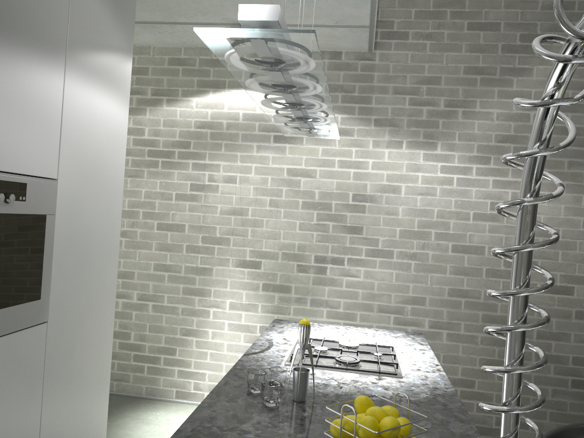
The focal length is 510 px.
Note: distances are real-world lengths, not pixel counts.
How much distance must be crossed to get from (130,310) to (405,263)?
7.70 feet

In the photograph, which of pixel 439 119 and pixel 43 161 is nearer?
pixel 43 161

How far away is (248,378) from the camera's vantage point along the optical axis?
5.95 feet

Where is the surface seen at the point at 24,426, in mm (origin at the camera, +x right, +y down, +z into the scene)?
(-1249, 971, 2363)

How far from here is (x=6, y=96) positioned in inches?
82.4

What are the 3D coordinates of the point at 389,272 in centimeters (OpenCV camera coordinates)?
(78, 43, 404)

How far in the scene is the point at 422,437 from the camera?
1.53m

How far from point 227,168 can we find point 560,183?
4036mm

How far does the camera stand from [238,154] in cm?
421

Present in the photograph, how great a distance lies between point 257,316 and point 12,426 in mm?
2140

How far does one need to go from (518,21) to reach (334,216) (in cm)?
208

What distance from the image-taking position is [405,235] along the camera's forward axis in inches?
159

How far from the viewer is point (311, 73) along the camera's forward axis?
4.85ft

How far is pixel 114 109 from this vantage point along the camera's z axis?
3.00 m

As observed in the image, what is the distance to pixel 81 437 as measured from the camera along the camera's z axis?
2883 millimetres

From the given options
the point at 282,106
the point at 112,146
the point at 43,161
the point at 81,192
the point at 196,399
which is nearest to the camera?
the point at 282,106

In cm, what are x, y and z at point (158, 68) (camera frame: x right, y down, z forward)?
(-113, -129, 431)

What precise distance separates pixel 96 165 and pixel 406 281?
2.46m

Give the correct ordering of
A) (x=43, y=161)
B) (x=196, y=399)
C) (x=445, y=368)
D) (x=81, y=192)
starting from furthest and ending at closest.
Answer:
(x=196, y=399) > (x=445, y=368) > (x=81, y=192) > (x=43, y=161)

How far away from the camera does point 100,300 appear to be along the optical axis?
2.98 metres

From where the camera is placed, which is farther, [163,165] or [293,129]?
[163,165]

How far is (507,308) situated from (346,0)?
101 inches

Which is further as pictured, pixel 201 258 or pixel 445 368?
pixel 201 258
